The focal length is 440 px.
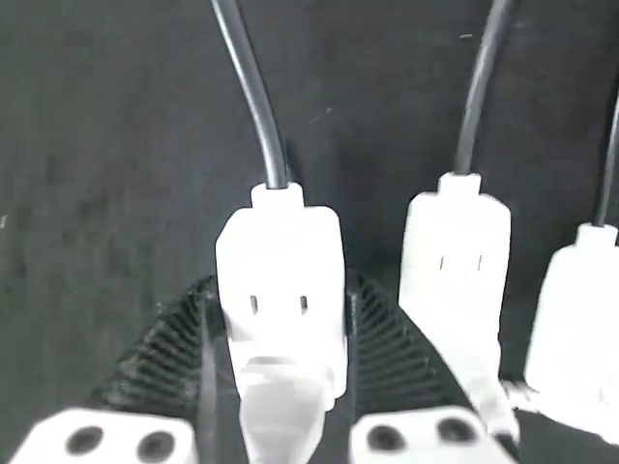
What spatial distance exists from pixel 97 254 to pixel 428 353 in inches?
4.72

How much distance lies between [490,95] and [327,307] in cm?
8.3

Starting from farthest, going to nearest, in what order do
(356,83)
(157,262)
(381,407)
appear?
(157,262) → (356,83) → (381,407)

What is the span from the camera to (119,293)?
0.532ft

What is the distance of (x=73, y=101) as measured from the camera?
14.1 cm

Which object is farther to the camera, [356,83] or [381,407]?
[356,83]

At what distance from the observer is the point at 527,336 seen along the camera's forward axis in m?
0.161

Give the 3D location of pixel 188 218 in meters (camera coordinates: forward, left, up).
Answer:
(0.152, 0.040, 0.002)

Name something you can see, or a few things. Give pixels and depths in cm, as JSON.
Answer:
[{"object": "white plug", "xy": [281, 275], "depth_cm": 11.2}, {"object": "white outlet socket", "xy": [455, 262], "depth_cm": 12.5}]

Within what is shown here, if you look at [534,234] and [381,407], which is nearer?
[381,407]

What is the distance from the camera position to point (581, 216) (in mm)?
147

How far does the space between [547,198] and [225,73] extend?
0.111 meters

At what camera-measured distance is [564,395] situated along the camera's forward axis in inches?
5.71

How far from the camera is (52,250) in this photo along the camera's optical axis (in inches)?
6.22

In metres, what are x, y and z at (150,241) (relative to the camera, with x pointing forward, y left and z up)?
(0.155, 0.054, -0.006)

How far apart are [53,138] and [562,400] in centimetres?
18.9

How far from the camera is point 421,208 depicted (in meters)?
0.128

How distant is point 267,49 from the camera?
0.439 ft
